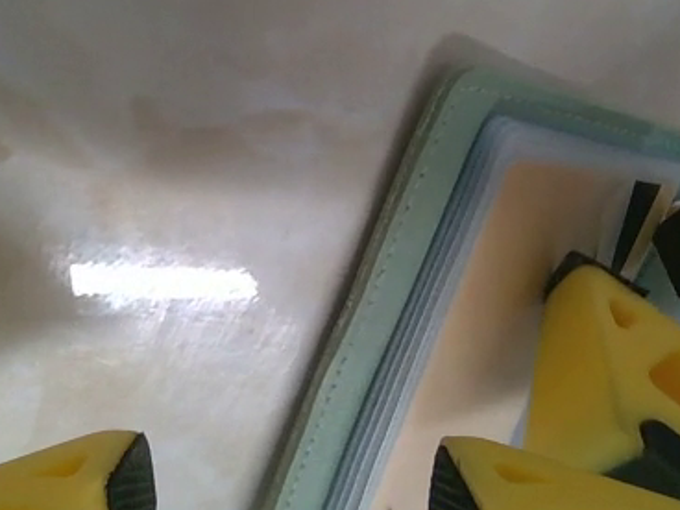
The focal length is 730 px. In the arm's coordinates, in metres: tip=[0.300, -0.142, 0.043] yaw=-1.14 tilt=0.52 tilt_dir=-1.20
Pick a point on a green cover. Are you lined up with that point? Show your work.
Green cover: at (475, 95)
Spot straight below the gripper: (197, 338)
Offset right in the picture ≈ 0.052 m
Offset up in the picture ≈ 0.033 m
Picture right, in the arm's axes = (cos(yaw), sin(yaw)) = (cos(-1.14), sin(-1.14)) = (0.418, -0.909)
Picture up, in the arm's axes = (-sin(yaw), cos(yaw)) = (0.909, 0.418)
Move = offset right · picture right + offset up · picture up = 0.052 · (0.418, -0.909) + 0.033 · (0.909, 0.418) = (0.052, -0.033) m
Goal = tip + move = (0.300, -0.142) + (0.052, -0.033) = (0.352, -0.175) m
Length of the move = √(0.052² + (-0.033)²) = 0.062 m
Lined up (within 0.02 m)? 0.062 ≥ 0.02, so no
